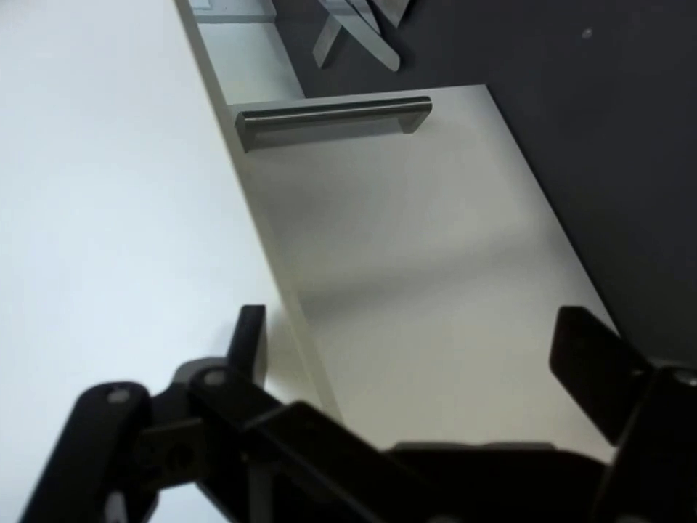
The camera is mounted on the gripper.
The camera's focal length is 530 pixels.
lens-to-bar handle located at (x=340, y=115) distance: 0.418 m.
the spot at pixel (x=529, y=244) camera range: 0.483 m.
3D dist the spot at pixel (x=652, y=191) to the bar handle located at (x=340, y=115): 0.248 m.
the spot at pixel (x=397, y=296) camera range: 0.410 m.
the spot at pixel (x=620, y=165) range from camera: 0.450 m.
the spot at pixel (x=451, y=375)-the spot at pixel (x=473, y=136) closer to camera: The spot at pixel (x=451, y=375).
viewer distance to the spot at pixel (x=441, y=265): 0.436 m.
